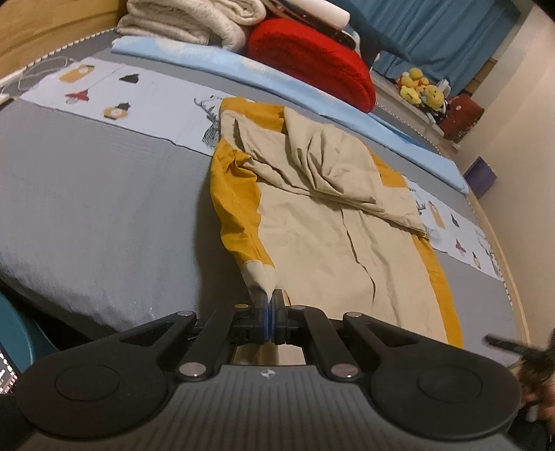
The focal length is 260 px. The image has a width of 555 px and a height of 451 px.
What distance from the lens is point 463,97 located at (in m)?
1.326

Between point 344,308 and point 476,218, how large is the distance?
1218mm

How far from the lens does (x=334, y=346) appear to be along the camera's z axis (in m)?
0.072

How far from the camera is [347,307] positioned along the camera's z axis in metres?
0.365

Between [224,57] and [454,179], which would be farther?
[454,179]

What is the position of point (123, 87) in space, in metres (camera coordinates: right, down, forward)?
(-0.376, -0.365, 0.508)

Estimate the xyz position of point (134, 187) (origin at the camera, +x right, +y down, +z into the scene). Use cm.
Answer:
(-21.7, -6.8, 36.7)

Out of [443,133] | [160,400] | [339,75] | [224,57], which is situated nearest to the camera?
[160,400]

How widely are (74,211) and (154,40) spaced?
0.739 m

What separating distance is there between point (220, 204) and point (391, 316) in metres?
0.332

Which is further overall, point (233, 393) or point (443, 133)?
point (443, 133)

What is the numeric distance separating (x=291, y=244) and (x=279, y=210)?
6.9 cm

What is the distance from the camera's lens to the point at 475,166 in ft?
4.335

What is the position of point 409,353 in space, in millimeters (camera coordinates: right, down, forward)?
(41, 36, 61)

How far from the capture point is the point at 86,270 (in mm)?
265

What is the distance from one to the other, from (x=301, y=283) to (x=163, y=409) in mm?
331

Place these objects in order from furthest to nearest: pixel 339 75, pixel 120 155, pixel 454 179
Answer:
pixel 454 179 > pixel 339 75 > pixel 120 155

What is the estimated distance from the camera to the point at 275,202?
44.9cm

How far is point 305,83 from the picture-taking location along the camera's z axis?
0.857m

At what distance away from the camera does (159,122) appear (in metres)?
0.481

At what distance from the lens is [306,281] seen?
37.2 centimetres

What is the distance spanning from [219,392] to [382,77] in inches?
84.69
